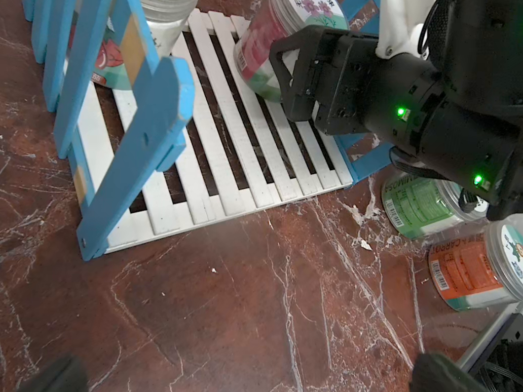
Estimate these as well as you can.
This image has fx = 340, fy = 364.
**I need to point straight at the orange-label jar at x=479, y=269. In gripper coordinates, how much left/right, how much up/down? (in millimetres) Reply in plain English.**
It's 259 mm to the right and 167 mm down.

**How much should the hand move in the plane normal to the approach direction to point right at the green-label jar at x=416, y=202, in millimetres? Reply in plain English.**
The alignment correction needed for the green-label jar at x=416, y=202 in the gripper's own frame is 196 mm to the right and 113 mm down.

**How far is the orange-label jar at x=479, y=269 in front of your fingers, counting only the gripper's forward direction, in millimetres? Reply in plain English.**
Close to 234 mm.

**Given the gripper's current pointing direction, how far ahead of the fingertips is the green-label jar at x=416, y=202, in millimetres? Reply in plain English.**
279 mm in the pointing direction.

